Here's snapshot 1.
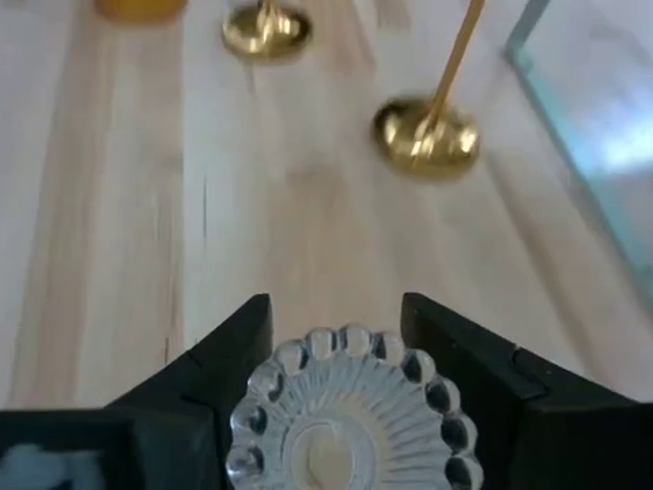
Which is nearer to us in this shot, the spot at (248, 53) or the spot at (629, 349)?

the spot at (629, 349)

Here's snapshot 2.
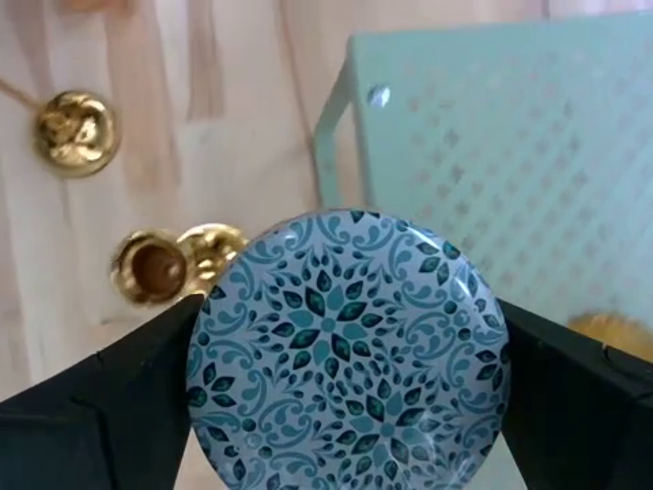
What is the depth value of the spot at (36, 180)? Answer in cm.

31.9 centimeters

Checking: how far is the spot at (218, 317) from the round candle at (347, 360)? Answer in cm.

2.6 centimeters

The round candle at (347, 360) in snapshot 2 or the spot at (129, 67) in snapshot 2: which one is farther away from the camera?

the spot at (129, 67) in snapshot 2

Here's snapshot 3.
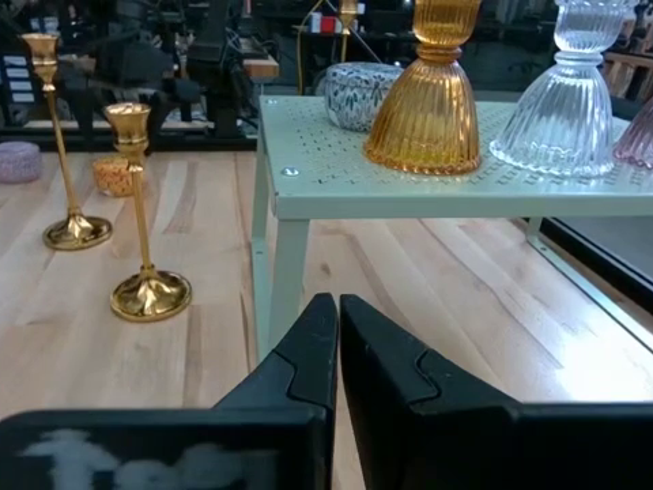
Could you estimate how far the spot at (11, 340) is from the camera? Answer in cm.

31.0 centimeters

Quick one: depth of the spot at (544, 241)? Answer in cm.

52.1 centimeters

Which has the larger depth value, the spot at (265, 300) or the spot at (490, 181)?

the spot at (265, 300)

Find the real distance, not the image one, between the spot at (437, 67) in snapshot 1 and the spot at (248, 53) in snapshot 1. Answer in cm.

13.5 centimeters

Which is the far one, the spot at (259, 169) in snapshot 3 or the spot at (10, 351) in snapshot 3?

the spot at (259, 169) in snapshot 3

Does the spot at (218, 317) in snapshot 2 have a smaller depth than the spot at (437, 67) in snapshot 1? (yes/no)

yes

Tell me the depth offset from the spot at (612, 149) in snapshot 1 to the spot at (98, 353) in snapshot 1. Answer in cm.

-10.6 centimeters

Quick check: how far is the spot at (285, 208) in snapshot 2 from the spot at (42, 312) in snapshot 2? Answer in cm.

19.6 centimeters

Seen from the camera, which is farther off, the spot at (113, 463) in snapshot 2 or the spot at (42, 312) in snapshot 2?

the spot at (42, 312) in snapshot 2

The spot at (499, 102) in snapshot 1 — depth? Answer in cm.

30.5 centimeters

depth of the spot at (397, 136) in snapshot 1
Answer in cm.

26.5 centimeters

